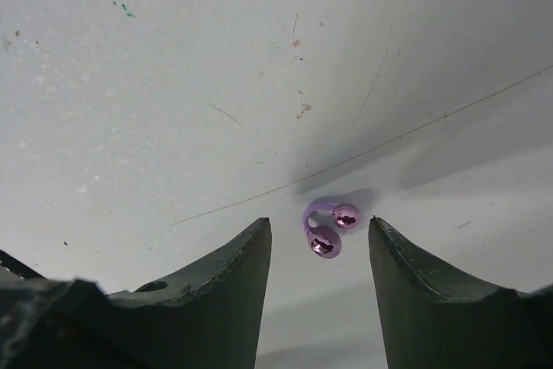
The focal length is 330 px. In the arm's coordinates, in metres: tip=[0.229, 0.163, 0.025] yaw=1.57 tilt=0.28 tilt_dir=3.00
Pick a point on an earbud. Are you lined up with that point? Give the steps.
Earbud: at (323, 238)
Where the gripper would land: (318, 203)
Error right in the image ≈ 0.002 m
Error up in the image ≈ -0.014 m
Image right, in the arm's axes = (cos(yaw), sin(yaw)) = (cos(1.57), sin(1.57)) = (0.001, 1.000)
Image up, in the arm's axes = (-sin(yaw), cos(yaw)) = (-1.000, 0.001)
Move = error right × image right + error up × image up = 0.002 × (0.001, 1.000) + (-0.014) × (-1.000, 0.001) = (0.014, 0.002) m
New position = tip + move = (0.229, 0.163) + (0.014, 0.002) = (0.243, 0.165) m
Length of the move = √(0.014² + 0.002²) = 0.014 m
Lined up (within 0.02 m)? 0.014 < 0.02, so yes
